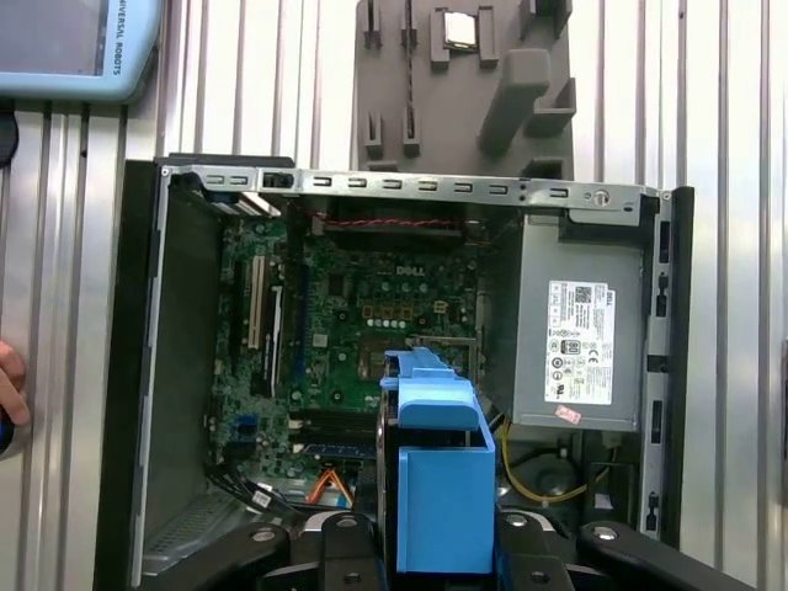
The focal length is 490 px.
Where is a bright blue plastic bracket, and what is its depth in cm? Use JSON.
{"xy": [447, 483], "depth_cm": 10.9}
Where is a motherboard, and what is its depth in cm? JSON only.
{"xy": [313, 310], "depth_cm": 46.2}
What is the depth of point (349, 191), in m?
0.305
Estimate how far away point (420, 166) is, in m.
0.474
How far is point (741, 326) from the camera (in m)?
0.465
